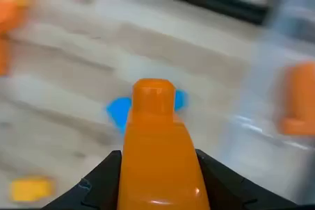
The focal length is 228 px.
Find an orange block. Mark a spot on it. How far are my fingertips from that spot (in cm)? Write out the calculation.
Where the fingertips would meet: at (160, 162), depth ≈ 10.9 cm
Orange block: at (159, 167), depth ≈ 8.5 cm
Ahead = object depth - fingertip depth = 8.5 - 10.9 = -2.4 cm
Right of the fingertips ≈ -0.3 cm
Down from the fingertips ≈ -0.2 cm
Straight-line distance = √(ahead² + right² + down²) = √((-2.4)² + (-0.3)² + (-0.2)²) = 2.4 cm
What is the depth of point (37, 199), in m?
0.36
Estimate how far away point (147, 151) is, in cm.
9.2
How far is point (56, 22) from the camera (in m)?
0.36
